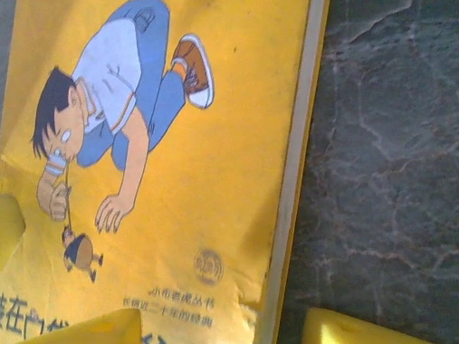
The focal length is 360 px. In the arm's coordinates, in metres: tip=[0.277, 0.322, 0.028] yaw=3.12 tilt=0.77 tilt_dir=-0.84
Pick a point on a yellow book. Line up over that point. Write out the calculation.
Yellow book: pixel (158, 160)
Spot straight below the gripper: (229, 325)
Error right in the image ≈ -0.023 m
Error up in the image ≈ 0.047 m
Image right, in the arm's axes = (cos(yaw), sin(yaw)) = (cos(3.12), sin(3.12)) = (-1.000, 0.022)
Image up, in the arm's axes = (-sin(yaw), cos(yaw)) = (-0.022, -1.000)
Move = error right * image right + error up * image up = -0.023 * (-1.000, 0.022) + 0.047 * (-0.022, -1.000) = (0.022, -0.048) m
Target = tip + move = (0.277, 0.322) + (0.022, -0.048) = (0.299, 0.274) m
Length of the move = sqrt(0.022^2 + (-0.048)^2) = 0.053 m
Lined up already (within 0.02 m)? 0.053 >= 0.02, so no
